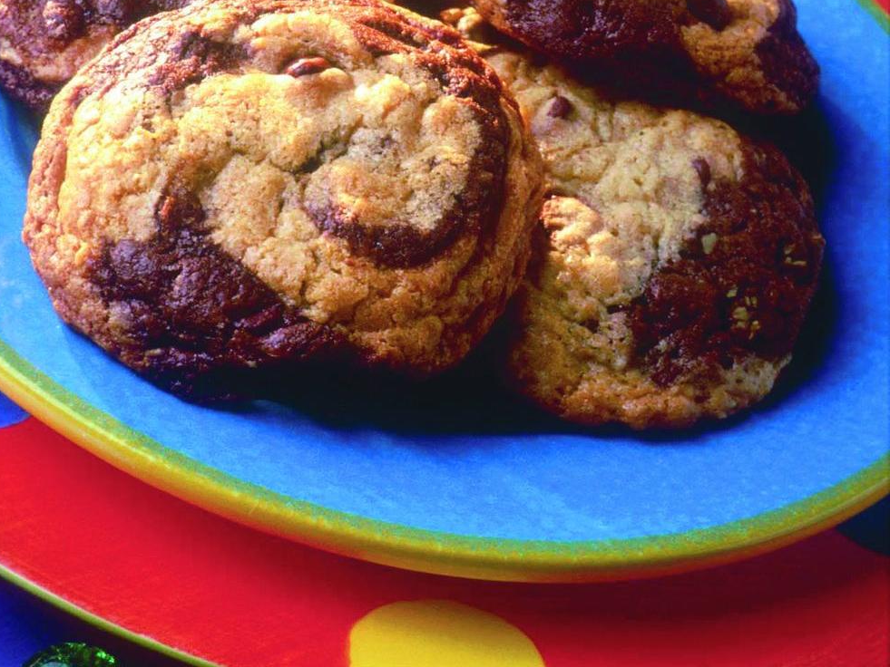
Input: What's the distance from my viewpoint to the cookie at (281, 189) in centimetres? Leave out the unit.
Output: 32.1
